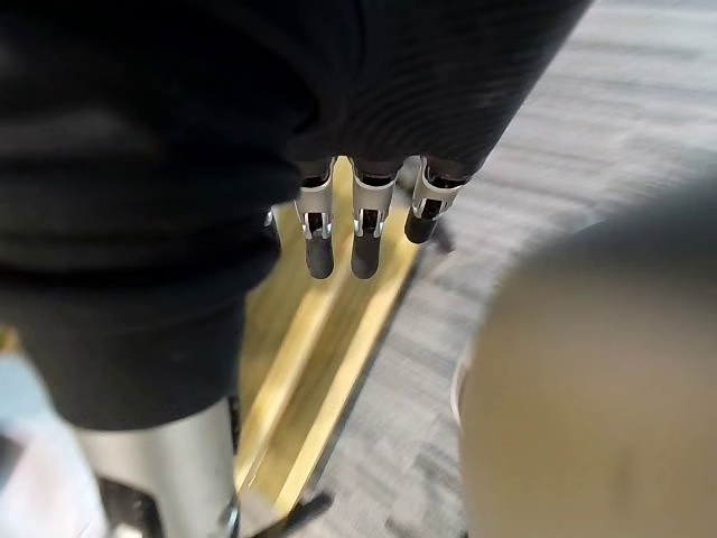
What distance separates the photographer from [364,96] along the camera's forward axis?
58mm

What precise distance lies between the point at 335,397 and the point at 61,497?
0.348m

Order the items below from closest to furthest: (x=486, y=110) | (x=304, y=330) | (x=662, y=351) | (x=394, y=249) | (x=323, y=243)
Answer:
(x=486, y=110)
(x=662, y=351)
(x=323, y=243)
(x=304, y=330)
(x=394, y=249)

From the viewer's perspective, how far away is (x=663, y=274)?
0.338 feet

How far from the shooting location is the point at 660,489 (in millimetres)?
90

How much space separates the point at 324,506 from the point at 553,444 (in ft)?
1.854

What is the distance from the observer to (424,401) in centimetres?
56.1

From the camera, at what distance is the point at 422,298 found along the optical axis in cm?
60.1

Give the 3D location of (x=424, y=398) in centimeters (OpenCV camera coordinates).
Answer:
(12.5, 19.6, 56.2)

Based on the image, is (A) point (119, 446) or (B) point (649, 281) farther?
(B) point (649, 281)

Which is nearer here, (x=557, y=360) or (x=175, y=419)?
(x=175, y=419)

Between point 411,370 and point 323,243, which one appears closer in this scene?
point 323,243

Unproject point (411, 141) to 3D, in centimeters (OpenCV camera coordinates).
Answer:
(1.4, -3.1, 7.5)

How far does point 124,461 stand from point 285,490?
1.854ft

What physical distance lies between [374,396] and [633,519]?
530mm

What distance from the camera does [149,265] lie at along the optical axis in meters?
0.046

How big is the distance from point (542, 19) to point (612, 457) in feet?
0.372

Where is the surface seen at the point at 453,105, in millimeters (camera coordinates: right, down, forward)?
(20, -34, 65)

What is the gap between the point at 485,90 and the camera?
0.061 meters

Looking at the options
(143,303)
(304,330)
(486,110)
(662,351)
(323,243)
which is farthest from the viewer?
(304,330)

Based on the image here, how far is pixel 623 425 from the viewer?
0.323 feet

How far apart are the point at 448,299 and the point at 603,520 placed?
19.52 inches

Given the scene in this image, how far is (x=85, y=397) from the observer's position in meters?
0.049
